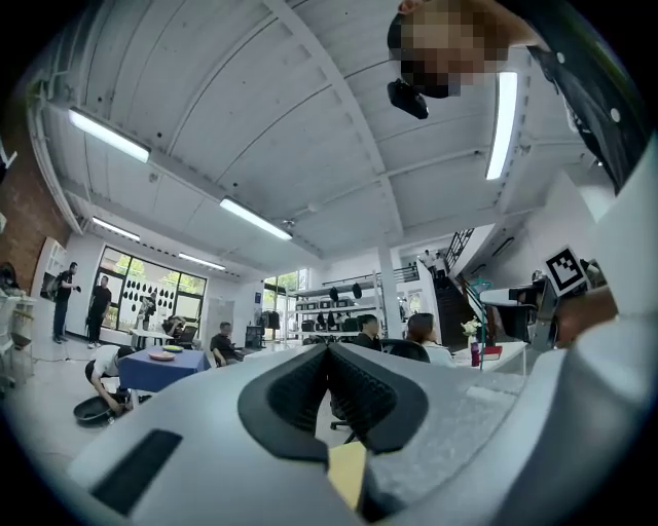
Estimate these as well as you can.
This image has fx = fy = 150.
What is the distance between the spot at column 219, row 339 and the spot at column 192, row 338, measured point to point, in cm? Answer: My estimate is 102.0cm.
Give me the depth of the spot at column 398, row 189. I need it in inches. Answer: It's about 79.1in away.
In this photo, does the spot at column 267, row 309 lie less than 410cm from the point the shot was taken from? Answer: No
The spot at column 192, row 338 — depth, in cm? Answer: The camera is 248.1cm from the spot at column 192, row 338.
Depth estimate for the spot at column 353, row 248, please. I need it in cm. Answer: It's about 347.0cm away.
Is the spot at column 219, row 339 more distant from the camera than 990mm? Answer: Yes
